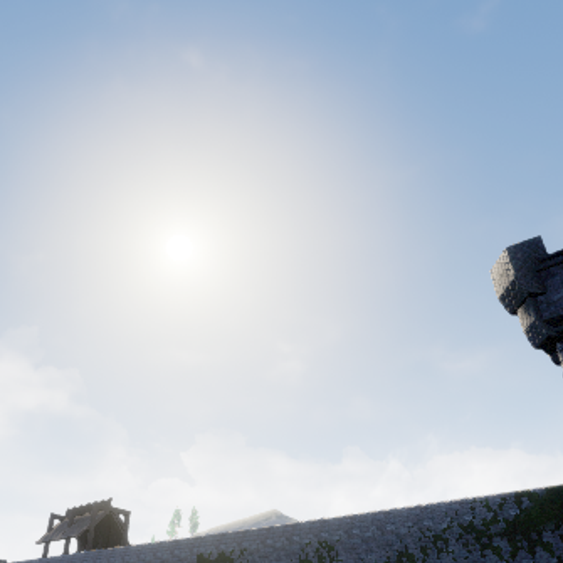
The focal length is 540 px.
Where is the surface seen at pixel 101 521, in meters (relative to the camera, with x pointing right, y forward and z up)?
(-13.38, 37.13, -17.68)

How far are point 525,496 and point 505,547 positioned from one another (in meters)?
1.74

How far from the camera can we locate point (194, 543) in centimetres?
2678

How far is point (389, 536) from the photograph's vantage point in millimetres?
20814

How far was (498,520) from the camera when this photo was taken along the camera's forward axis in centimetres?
1888

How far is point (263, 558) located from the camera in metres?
23.8

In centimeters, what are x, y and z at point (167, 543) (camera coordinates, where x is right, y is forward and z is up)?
(-638, 2799, -1426)

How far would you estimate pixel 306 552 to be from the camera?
22646 millimetres

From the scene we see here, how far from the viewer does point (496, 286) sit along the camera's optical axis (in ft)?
63.9

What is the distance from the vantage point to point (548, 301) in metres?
17.8

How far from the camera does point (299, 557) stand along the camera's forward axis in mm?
22732

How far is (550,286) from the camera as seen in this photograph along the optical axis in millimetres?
18045

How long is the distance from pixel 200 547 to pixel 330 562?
7.87 m

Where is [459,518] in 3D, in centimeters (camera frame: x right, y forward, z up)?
(591, 1962, -828)

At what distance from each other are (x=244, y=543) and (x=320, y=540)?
4.32 metres
